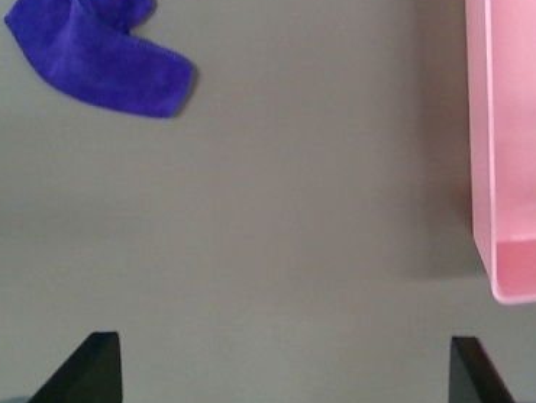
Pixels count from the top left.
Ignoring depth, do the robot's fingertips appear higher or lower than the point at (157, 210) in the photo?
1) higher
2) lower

2

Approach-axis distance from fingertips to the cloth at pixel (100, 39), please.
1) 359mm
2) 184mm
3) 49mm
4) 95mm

1

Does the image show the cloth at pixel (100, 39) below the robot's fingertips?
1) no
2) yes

1

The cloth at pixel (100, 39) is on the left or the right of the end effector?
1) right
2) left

2

